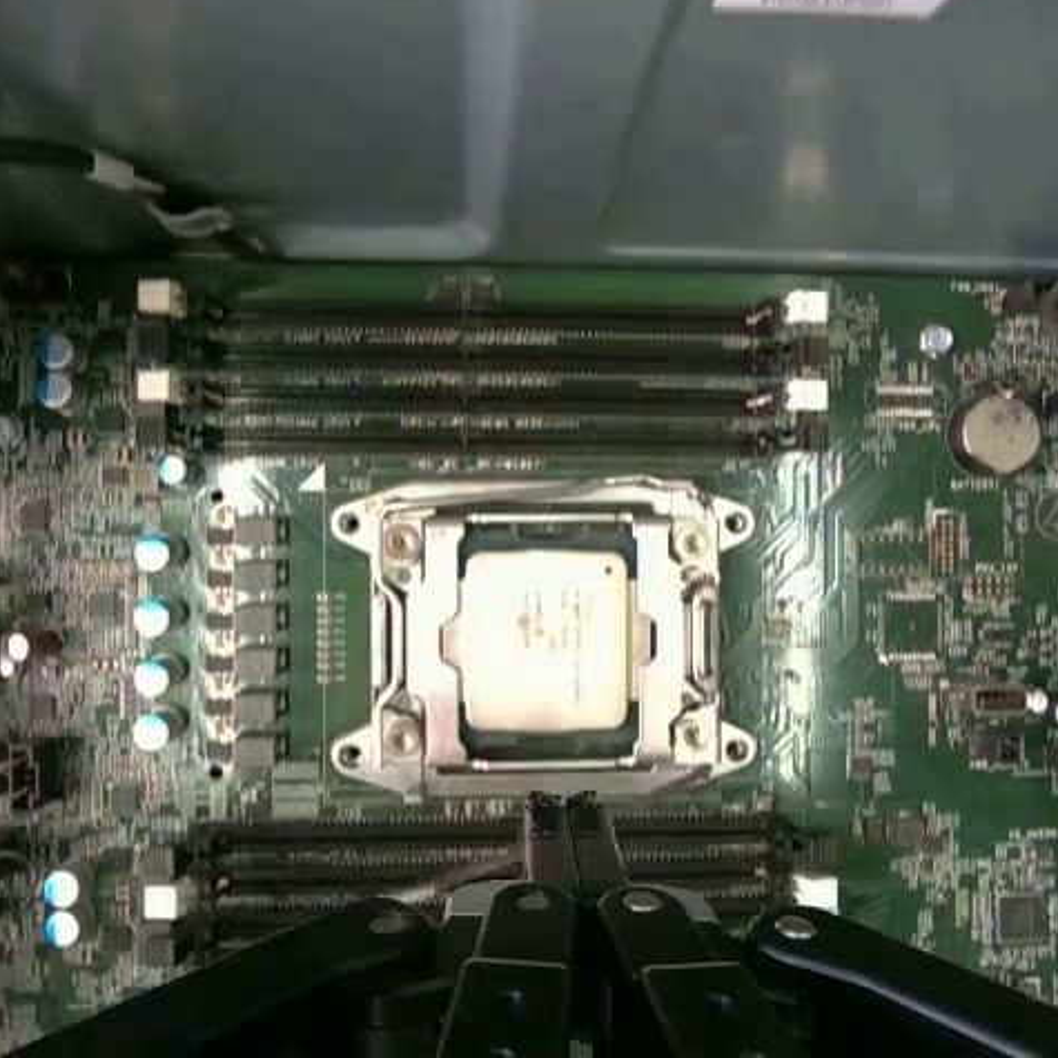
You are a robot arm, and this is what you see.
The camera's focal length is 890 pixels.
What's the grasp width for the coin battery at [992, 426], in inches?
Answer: 0.9in
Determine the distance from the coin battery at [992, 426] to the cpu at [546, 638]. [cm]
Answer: 12.4cm
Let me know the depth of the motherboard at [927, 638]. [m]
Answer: 0.224m
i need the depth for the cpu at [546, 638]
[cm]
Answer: 21.1cm
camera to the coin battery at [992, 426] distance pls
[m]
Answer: 0.220m
